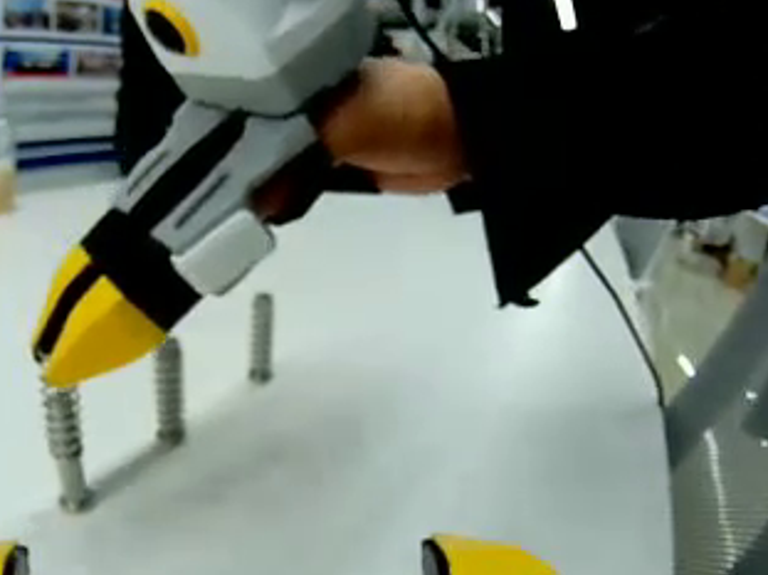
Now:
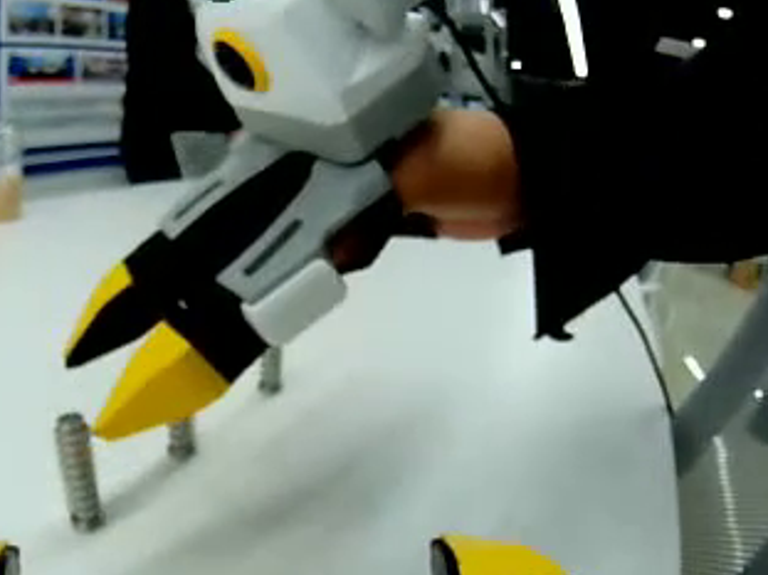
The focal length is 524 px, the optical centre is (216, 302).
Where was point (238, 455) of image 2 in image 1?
[228, 442]
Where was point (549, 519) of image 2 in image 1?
[538, 508]
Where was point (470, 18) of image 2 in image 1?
[465, 16]
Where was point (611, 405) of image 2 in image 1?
[599, 397]
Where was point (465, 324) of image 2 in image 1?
[455, 317]
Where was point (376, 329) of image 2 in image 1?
[366, 321]
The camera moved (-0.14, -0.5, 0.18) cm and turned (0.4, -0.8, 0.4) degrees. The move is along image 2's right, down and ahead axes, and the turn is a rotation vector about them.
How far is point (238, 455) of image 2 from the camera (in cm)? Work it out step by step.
In image 1: (228, 442)
Lens distortion: small
Corrected for the turn = (228, 442) rotated by (-0.4, 0.8, -0.4) degrees = (236, 446)
Disparity in y = 446 − 455 = -9 px, too small to triangulate
Estimated depth ≈ 27.8 cm
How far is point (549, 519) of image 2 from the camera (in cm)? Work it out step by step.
In image 1: (538, 508)
Lens distortion: too large to triangulate
Estimated depth ≈ 20.8 cm
